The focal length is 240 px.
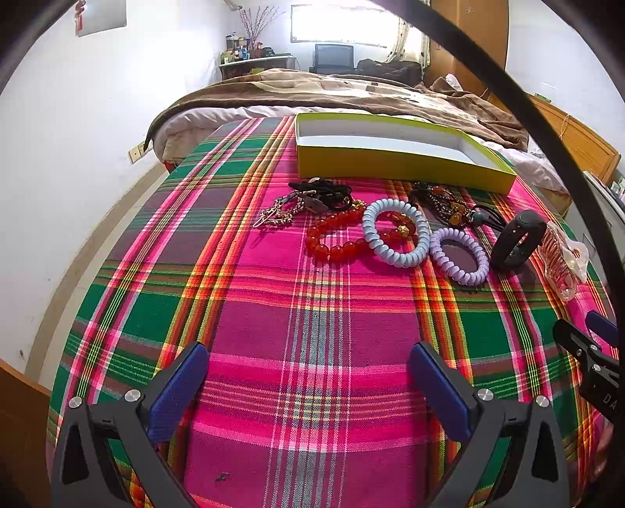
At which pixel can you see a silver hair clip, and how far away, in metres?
[275,213], 0.181 metres

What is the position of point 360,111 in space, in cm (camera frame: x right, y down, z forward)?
(15.4, -48.8, 59.7)

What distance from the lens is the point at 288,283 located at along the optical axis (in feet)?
0.468

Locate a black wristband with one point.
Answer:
(516, 240)

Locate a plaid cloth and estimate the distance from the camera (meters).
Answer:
(312,312), 0.130 meters

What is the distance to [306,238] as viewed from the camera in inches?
6.21

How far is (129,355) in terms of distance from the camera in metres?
0.107

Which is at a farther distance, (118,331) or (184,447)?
(118,331)

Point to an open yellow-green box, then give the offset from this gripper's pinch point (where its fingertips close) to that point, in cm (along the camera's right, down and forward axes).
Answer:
(391, 158), offset (7.8, -14.5, 7.1)

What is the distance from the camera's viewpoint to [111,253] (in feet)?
0.527

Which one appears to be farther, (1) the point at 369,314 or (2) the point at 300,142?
(2) the point at 300,142

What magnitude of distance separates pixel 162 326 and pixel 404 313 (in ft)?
0.467

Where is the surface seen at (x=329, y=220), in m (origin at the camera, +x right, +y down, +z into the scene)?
(0.014, -0.037, 0.170)

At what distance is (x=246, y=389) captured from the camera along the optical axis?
0.334 feet

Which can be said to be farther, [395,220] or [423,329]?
[395,220]

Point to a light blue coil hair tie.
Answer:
(394, 232)

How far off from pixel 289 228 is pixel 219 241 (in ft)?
0.173

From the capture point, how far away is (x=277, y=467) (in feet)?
0.255

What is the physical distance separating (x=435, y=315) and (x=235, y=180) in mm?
214

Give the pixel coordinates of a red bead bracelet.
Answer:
(336, 237)

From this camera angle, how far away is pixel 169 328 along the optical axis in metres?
0.121

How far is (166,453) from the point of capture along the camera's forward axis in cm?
7.5

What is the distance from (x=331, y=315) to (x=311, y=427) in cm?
6.1
